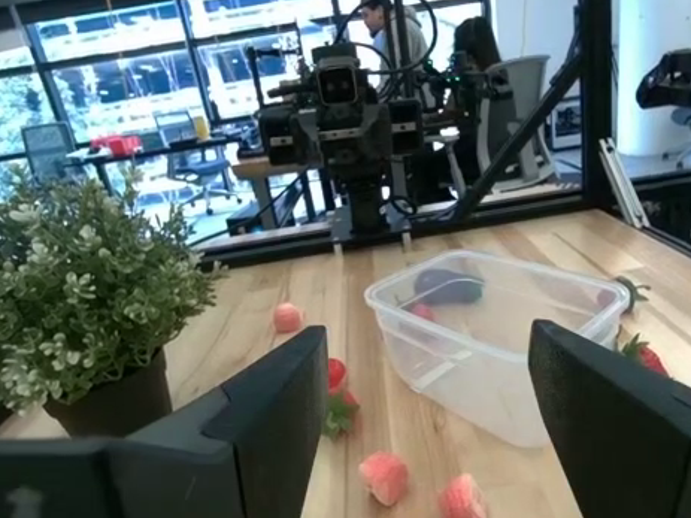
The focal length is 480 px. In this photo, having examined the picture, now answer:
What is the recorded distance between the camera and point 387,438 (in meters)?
0.352

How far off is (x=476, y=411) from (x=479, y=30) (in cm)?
251.2

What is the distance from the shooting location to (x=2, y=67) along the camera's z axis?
3.717m

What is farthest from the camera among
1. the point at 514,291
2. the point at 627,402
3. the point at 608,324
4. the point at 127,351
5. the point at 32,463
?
the point at 514,291

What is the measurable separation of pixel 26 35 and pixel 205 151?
61.02 inches

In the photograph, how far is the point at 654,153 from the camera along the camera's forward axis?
337.7 cm

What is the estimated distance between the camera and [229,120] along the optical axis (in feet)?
12.042

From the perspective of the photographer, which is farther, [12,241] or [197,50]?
[197,50]

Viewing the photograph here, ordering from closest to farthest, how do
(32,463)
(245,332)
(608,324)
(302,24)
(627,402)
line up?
(32,463) → (627,402) → (608,324) → (245,332) → (302,24)

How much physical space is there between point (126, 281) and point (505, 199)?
654 millimetres

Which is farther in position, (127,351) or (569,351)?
(127,351)

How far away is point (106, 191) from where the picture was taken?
334mm

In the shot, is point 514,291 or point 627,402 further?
point 514,291

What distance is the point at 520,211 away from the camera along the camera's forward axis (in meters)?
0.747

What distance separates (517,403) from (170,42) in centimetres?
390.7

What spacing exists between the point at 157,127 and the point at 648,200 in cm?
362.9

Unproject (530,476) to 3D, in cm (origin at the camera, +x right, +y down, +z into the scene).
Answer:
(11.6, 13.7, 29.4)

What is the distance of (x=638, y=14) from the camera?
123.86 inches

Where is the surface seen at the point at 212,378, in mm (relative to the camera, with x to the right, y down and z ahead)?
(-127, 115, 474)

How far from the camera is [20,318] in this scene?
0.290m

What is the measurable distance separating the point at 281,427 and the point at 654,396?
55 millimetres

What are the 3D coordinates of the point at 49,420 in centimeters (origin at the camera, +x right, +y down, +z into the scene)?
(-26.8, 14.7, 45.6)

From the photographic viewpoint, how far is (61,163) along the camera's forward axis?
3.545 m
